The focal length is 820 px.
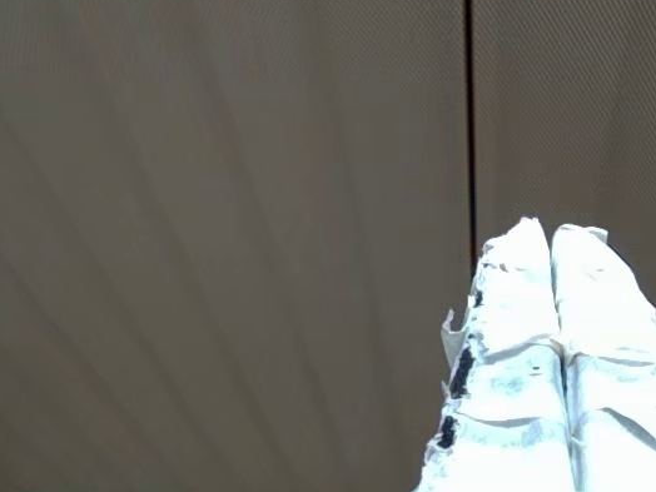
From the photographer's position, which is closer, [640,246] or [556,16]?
[556,16]

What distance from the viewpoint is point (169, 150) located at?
35.7 cm

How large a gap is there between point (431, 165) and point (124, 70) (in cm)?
12.1

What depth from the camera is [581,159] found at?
0.325m

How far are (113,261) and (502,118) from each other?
0.211m

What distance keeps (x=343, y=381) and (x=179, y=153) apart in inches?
7.77

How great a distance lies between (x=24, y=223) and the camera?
16.22 inches

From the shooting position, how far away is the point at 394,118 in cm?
32.3

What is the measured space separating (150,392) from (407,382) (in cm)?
16.4

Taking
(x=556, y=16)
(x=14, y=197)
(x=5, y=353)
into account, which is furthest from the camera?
(x=5, y=353)

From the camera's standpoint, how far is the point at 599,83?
294mm

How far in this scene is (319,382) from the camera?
1.655 ft

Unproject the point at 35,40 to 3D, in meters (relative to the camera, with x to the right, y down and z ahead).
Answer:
(-0.101, -0.072, 0.321)

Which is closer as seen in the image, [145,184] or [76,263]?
[145,184]

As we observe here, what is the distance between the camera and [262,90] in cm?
32.2

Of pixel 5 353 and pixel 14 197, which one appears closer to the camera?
pixel 14 197

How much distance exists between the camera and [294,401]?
1.729 feet

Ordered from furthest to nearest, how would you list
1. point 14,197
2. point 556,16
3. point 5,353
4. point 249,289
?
point 5,353
point 249,289
point 14,197
point 556,16

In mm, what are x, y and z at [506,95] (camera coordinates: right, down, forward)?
(67, -56, 305)

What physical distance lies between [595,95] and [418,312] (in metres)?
0.169

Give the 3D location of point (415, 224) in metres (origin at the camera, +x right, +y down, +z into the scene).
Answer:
(0.041, -0.009, 0.373)

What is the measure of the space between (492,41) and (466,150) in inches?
2.13

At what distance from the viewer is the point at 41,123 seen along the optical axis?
0.355 metres
